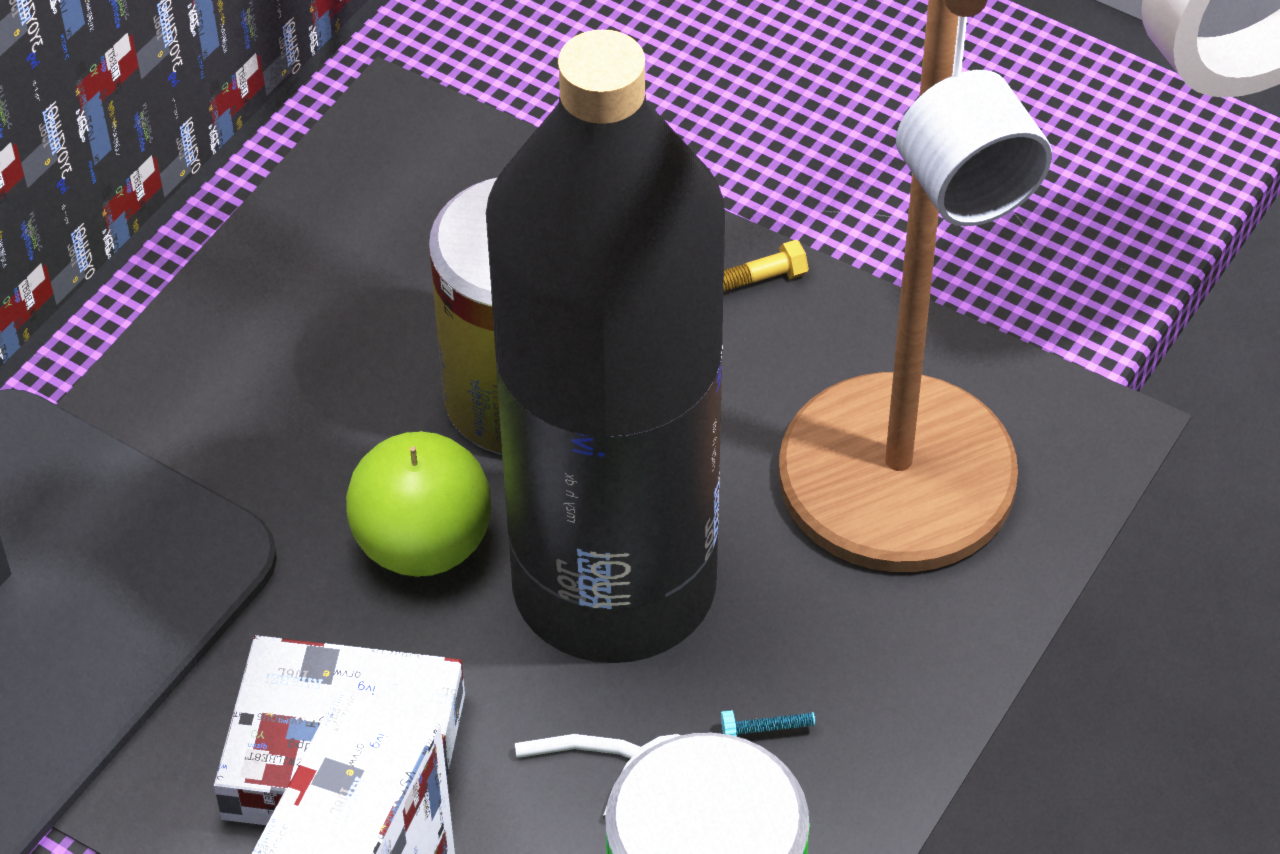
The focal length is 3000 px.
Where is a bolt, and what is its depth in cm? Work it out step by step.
Position in the image: (764, 723)
Endpoints: (722, 723), (814, 724)
Apparent size = sqrt((814 - 722)^2 + (724 - 723)^2) = 92 px
True size: about 3.9 cm
Depth = focal length * true size / apparent size = 3000 * 3.9 / 92 = 127.2 cm
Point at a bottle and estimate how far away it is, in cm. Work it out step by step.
Position in the image: (609, 364)
Endpoints: (495, 346), (721, 346)
Apparent size = 721 - 495 = 226 px
True size: about 8.5 cm
Depth = focal length * true size / apparent size = 3000 * 8.5 / 226 = 112.8 cm
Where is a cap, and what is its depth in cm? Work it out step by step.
Position in the image: (973, 148)
Endpoints: (920, 184), (1026, 111)
Apparent size = sqrt((1026 - 920)^2 + (184 - 111)^2) = 129 px
True size: about 4.0 cm
Depth = focal length * true size / apparent size = 3000 * 4.0 / 129 = 93.0 cm
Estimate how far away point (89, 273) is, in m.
1.206
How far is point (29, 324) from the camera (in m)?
1.184
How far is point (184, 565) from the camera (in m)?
1.280
